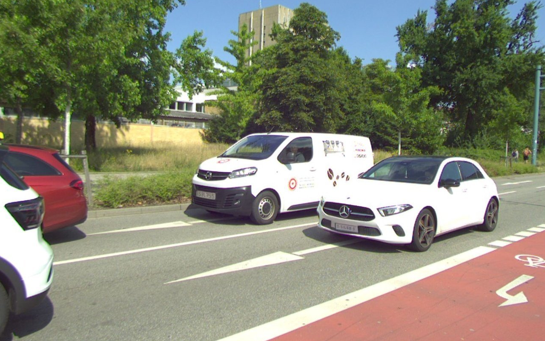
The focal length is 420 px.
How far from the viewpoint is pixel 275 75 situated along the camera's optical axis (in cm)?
3046

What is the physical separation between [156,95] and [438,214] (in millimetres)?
15449

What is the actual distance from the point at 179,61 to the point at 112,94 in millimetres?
7587

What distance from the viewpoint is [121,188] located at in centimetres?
977

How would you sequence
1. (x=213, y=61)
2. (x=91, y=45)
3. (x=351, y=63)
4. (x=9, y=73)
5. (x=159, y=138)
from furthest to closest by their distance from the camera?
1. (x=351, y=63)
2. (x=159, y=138)
3. (x=213, y=61)
4. (x=9, y=73)
5. (x=91, y=45)

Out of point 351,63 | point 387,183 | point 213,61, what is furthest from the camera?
point 351,63

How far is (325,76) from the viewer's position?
2936cm

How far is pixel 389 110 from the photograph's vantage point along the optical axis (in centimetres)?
1799

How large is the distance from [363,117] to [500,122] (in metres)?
16.4

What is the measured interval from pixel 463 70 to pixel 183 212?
41892mm

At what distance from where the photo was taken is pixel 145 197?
407 inches

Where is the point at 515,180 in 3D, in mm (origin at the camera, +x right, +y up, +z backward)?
(12686, -512, -22601)

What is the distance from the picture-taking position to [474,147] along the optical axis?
41.5m

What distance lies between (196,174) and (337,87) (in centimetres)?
2422

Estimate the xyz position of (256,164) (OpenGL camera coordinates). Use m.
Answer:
(-0.32, 0.12, -8.31)

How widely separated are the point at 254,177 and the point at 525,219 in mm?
6568

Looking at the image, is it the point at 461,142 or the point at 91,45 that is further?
the point at 461,142

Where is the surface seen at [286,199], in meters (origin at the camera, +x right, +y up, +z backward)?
(0.28, -0.58, -8.79)

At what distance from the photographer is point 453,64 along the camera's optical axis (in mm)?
44141

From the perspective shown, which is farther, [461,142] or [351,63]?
[461,142]

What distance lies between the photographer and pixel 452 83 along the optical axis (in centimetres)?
4601

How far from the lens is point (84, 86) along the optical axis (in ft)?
44.6

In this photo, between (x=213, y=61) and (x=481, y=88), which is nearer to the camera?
(x=213, y=61)
